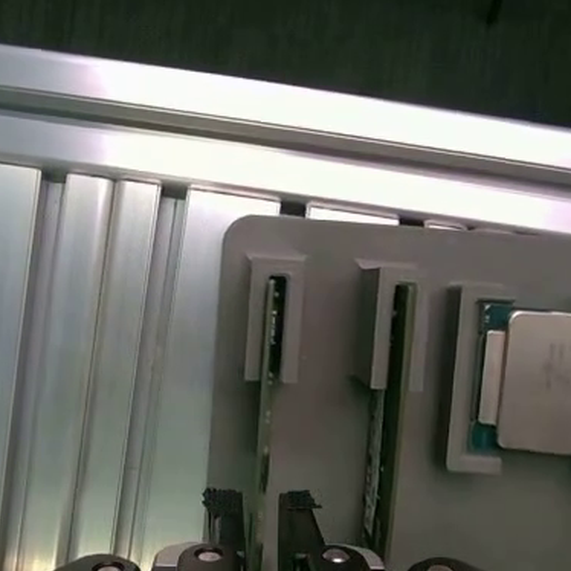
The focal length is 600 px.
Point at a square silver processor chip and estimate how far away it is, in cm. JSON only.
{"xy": [564, 377], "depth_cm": 18.1}
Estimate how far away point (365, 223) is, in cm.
19.4
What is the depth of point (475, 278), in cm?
19.4
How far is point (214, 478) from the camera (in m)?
0.20
